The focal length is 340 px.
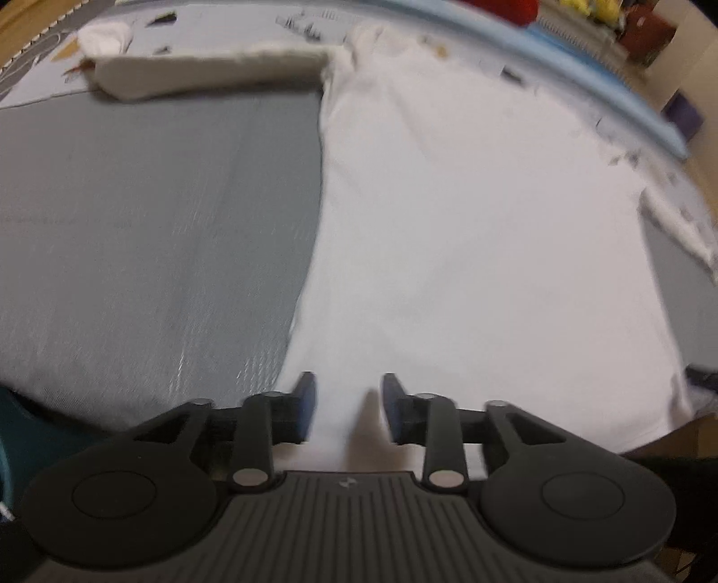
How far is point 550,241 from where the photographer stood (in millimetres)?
276

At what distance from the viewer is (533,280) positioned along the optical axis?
253 mm

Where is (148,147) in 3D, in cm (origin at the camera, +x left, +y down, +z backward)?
(17.9, -13.5, -23.4)

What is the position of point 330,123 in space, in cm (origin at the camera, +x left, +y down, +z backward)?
(1.8, -16.6, -28.4)

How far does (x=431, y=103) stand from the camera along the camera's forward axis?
1.106ft

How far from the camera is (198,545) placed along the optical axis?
0.040m

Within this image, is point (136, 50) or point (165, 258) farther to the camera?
point (136, 50)

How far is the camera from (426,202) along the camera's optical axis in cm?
26.2

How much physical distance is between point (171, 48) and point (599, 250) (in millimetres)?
593

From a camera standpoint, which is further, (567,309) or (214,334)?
(567,309)

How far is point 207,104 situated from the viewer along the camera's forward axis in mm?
269

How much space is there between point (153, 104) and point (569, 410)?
476 millimetres

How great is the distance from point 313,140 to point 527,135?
0.294 metres

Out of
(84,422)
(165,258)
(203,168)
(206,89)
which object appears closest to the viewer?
(84,422)

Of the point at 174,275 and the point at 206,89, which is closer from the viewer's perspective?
the point at 174,275

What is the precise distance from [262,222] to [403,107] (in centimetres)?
22.0

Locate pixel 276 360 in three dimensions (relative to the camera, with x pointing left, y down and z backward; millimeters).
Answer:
(43, 35, -187)

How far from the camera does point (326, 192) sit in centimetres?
24.7

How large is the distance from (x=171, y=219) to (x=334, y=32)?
1.307ft

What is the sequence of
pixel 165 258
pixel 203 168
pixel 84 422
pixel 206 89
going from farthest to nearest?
pixel 206 89 > pixel 203 168 > pixel 165 258 > pixel 84 422

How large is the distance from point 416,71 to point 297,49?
186 mm

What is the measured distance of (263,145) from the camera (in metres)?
0.257

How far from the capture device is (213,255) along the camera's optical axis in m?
0.207
